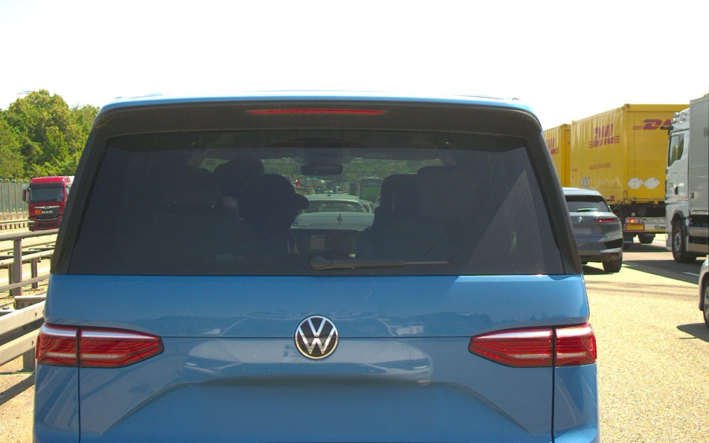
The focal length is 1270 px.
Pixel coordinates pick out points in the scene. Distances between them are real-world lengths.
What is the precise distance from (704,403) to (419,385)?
6.12 metres

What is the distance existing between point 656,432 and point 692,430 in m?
0.24

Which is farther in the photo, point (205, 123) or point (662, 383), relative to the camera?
point (662, 383)

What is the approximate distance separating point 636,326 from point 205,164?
1159 centimetres

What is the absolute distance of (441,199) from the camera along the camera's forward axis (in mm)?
4035

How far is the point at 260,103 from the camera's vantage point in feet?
14.7

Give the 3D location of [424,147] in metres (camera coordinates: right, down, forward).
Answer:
(0.22, -0.21, 3.88)

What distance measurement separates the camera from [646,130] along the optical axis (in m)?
34.8

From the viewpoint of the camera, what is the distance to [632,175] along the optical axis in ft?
115

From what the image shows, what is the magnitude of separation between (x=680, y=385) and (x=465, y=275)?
6.90m

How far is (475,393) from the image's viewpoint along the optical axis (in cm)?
380

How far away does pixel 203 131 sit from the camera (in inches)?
152

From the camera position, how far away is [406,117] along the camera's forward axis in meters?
3.78

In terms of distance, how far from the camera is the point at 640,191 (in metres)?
34.9

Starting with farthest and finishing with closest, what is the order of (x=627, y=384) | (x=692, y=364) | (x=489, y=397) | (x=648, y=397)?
1. (x=692, y=364)
2. (x=627, y=384)
3. (x=648, y=397)
4. (x=489, y=397)

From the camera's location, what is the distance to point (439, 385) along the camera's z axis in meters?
3.76

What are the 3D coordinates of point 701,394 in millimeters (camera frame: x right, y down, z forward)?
(2686, 1361, 9743)

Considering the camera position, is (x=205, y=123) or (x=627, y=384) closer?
(x=205, y=123)

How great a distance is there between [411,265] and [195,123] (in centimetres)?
78

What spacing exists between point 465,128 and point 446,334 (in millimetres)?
630

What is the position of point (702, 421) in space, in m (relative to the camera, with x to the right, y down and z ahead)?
(2.38, 1.38, 8.57)

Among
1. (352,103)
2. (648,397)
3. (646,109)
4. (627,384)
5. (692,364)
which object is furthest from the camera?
(646,109)

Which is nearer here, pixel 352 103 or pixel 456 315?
pixel 456 315
